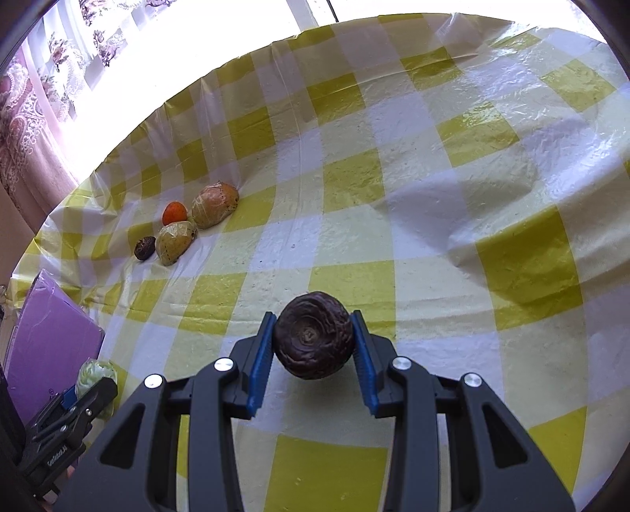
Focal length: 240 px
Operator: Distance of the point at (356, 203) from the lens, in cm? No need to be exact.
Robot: 19 centimetres
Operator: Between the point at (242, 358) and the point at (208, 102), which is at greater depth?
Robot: The point at (208, 102)
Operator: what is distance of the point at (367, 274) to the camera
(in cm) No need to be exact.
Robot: 15 centimetres
